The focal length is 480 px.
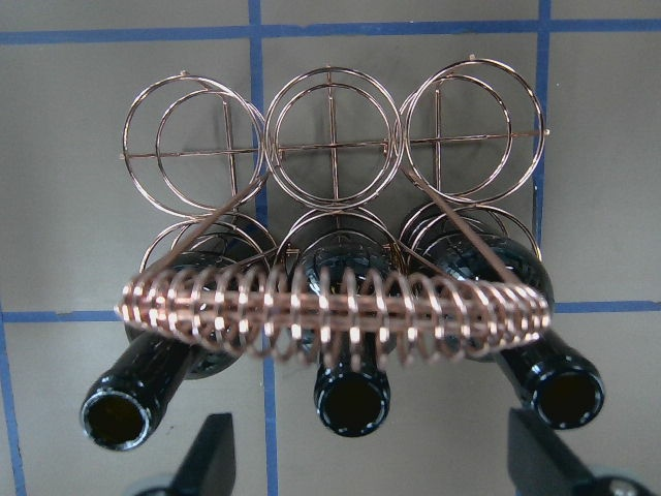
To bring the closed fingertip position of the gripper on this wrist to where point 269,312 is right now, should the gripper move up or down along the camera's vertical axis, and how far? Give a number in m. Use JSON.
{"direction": "up", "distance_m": 0.045}

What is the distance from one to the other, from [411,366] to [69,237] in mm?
325

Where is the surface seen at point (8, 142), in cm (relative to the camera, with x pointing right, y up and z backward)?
(-27.5, 9.0, -40.6)

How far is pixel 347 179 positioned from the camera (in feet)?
1.347

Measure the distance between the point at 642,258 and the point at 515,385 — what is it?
1.013 ft

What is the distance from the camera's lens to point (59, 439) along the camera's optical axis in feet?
1.483

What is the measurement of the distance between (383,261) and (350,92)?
0.619 ft

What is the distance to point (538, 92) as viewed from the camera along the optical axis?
400 millimetres

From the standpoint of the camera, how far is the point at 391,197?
41.3 cm

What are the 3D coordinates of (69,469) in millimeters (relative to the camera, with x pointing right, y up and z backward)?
(-252, -212, -457)

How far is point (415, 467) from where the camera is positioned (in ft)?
1.495

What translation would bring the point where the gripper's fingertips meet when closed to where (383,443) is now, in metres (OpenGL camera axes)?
(0.036, -0.126, -0.292)

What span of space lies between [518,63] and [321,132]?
17.2cm

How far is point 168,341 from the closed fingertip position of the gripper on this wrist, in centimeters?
9.2

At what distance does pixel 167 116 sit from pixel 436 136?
0.718 ft

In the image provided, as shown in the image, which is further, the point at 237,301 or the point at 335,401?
the point at 335,401

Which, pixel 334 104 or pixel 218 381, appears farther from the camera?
pixel 218 381

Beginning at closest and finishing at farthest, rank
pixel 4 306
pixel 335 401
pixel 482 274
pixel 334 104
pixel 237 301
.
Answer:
pixel 237 301 < pixel 335 401 < pixel 482 274 < pixel 334 104 < pixel 4 306

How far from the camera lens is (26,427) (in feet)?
1.476

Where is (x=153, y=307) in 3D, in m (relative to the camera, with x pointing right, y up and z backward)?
(-0.038, -0.013, -0.102)

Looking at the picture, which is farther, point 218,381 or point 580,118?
point 218,381

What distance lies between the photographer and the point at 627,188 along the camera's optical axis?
0.412m

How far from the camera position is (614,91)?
39.9 cm

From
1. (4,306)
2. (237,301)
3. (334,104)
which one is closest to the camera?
(237,301)

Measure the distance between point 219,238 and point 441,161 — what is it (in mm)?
210

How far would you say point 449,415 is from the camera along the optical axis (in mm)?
447

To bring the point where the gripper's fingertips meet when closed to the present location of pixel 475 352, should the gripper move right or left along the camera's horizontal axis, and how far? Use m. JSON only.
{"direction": "right", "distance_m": 0.018}
